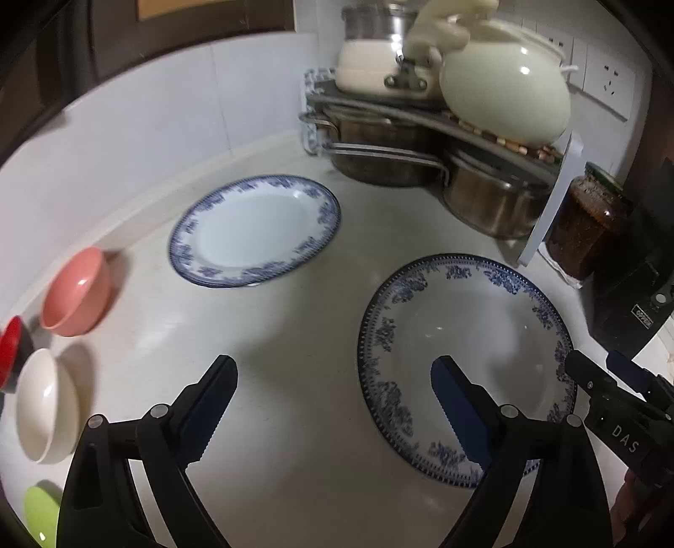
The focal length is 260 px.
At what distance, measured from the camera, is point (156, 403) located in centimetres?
16.1

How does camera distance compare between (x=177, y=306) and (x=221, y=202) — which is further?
(x=221, y=202)

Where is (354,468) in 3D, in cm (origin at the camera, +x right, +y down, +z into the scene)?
(1.3, 11.8, 13.8)

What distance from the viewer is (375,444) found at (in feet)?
0.488

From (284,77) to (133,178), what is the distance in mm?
271

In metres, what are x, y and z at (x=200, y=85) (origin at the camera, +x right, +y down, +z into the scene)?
(-0.180, -0.269, 0.234)

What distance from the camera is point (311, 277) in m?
0.243

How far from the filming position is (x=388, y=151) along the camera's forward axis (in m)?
0.281

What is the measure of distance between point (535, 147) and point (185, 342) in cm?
38.0

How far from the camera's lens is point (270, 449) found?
147 millimetres

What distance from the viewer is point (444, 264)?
0.764ft

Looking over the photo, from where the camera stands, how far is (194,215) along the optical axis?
30.3cm

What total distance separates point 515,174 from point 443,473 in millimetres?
281

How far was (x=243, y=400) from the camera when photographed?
16.9 cm

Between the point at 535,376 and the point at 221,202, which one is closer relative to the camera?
the point at 535,376

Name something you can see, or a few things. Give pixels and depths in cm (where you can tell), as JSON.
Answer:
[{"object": "red bowl", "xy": [9, 349]}, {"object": "pink bowl", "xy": [78, 293]}, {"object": "pot rack", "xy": [458, 129], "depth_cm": 20.2}, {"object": "white bowl", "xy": [44, 404]}]

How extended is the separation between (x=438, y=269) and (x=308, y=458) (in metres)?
0.193

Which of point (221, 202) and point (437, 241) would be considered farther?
point (221, 202)
